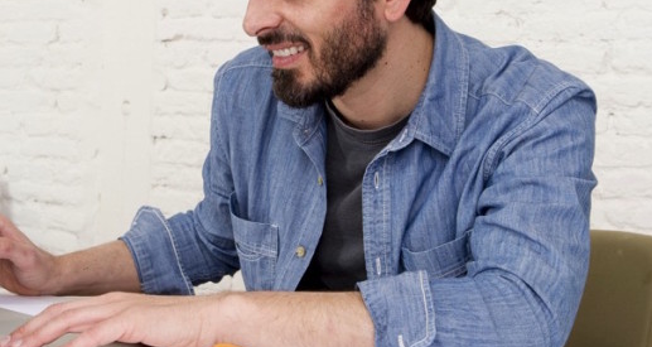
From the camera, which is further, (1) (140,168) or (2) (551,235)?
(1) (140,168)

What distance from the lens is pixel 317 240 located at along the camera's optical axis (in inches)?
60.9

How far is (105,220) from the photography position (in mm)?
3035

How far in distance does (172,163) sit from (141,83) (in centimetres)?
22

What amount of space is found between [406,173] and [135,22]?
168 cm

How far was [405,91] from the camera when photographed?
162 cm

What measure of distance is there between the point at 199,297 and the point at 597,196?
4.65 feet

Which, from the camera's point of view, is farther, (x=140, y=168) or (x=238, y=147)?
(x=140, y=168)

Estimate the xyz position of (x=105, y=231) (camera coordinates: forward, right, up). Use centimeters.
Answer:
(304, -57, -15)

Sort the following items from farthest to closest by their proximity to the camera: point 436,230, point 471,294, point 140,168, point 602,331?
1. point 140,168
2. point 602,331
3. point 436,230
4. point 471,294

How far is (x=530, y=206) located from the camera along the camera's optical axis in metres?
1.27

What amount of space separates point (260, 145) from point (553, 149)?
1.54ft

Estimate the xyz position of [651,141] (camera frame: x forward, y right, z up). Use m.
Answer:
(2.36, 0.64, 0.06)

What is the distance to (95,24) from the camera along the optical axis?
10.0ft

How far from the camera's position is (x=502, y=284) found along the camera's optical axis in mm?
1195

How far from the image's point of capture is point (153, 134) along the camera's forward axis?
2.97 metres

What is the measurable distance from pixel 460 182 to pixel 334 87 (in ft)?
0.72

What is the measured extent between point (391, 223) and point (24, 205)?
194 cm

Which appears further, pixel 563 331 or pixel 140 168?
pixel 140 168

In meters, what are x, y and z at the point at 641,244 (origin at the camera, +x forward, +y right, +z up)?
(1.85, 0.49, -0.11)

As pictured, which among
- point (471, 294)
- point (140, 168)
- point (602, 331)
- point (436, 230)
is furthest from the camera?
point (140, 168)

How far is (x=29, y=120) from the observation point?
3.16m

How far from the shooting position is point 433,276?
145 cm
